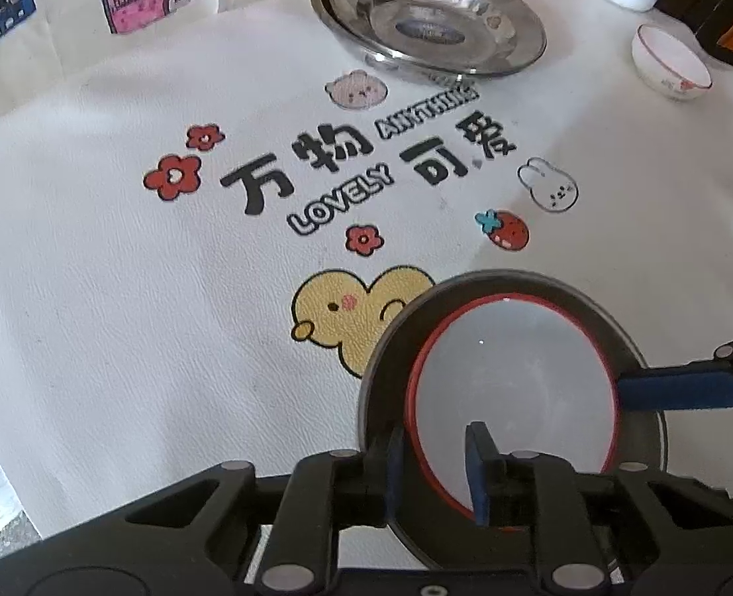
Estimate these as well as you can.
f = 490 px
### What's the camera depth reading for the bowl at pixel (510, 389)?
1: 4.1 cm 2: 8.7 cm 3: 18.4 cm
3

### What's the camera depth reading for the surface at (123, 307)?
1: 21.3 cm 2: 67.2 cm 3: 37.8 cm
1

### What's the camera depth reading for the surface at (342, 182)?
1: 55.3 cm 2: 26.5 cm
2

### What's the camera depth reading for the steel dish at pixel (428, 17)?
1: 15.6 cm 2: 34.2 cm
2

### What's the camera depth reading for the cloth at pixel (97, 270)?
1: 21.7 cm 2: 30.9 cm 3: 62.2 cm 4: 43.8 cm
1

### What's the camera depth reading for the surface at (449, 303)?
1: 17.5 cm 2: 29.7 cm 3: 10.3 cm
1

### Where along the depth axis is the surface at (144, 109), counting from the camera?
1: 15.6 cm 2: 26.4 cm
2

